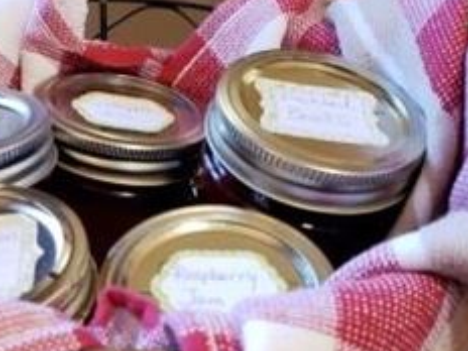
narrower than 4 cm, the jar of dark red jam at x=313, y=148?
=> nope
What's the physical length of the gold jar lid at x=212, y=259, in centimetres? No need to be exact.
=> close to 7 cm
